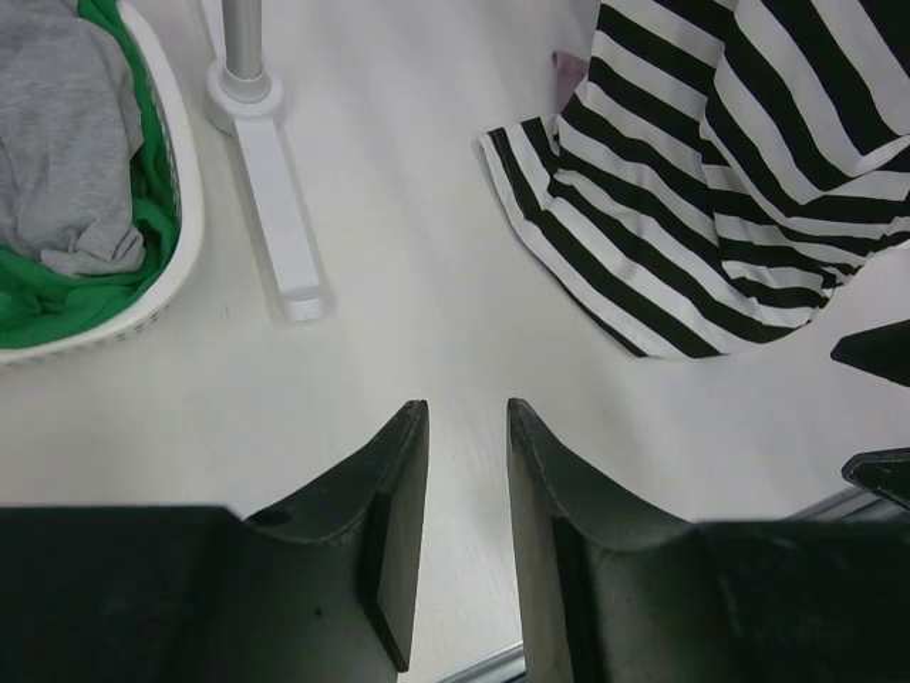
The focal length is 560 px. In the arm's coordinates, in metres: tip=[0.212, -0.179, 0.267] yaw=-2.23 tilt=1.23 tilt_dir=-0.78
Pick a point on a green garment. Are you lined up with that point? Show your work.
Green garment: at (46, 306)
Spot straight below the gripper: (353, 489)
Offset right in the image: about -0.171 m
Offset up in the image: about 0.079 m
Image right, in the arm's axes = (cos(yaw), sin(yaw)) = (cos(-2.23), sin(-2.23)) = (-0.612, -0.790)
Image up, in the arm's axes = (-sin(yaw), cos(yaw)) = (0.790, -0.612)
Move = offset right * image right + offset up * image up = -0.171 * (-0.612, -0.790) + 0.079 * (0.790, -0.612) = (0.167, 0.087) m
New position = tip + move = (0.212, -0.179) + (0.167, 0.087) = (0.379, -0.092) m
Length of the move = sqrt(0.167^2 + 0.087^2) = 0.188 m
Lined up (within 0.02 m)? 0.188 >= 0.02, so no
